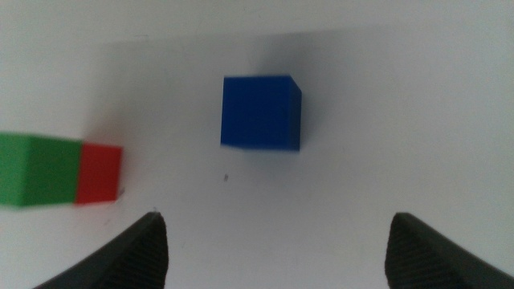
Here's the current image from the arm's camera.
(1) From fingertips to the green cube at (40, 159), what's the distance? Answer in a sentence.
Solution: Distance from the claw tips to the green cube at (40, 159) is estimated at 20.1 cm.
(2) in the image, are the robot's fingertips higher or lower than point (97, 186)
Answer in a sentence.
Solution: The robot's fingertips are lower in the image.
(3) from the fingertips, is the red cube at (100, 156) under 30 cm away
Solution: yes
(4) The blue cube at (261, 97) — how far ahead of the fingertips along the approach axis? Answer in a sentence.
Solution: The remaining forward travel before the fingers are even with the blue cube at (261, 97) is 15.0 cm.
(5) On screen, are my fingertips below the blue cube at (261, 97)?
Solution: Yes.
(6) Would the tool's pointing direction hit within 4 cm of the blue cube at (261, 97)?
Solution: yes
